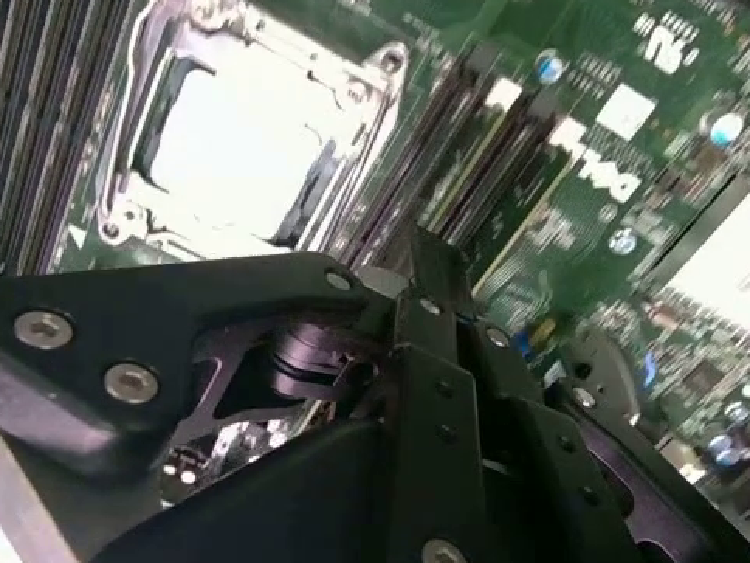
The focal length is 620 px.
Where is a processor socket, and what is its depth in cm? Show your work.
Position in the image: (253, 131)
Endpoints: (127, 82), (387, 134)
Size in the image = sqrt((387 - 127)^2 + (134 - 82)^2) = 265 px
True size: about 7.8 cm
Distance = focal length * true size / size in the image = 620 * 7.8 / 265 = 18.2 cm
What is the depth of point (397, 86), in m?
0.177
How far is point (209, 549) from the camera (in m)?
0.061
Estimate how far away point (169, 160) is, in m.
0.187
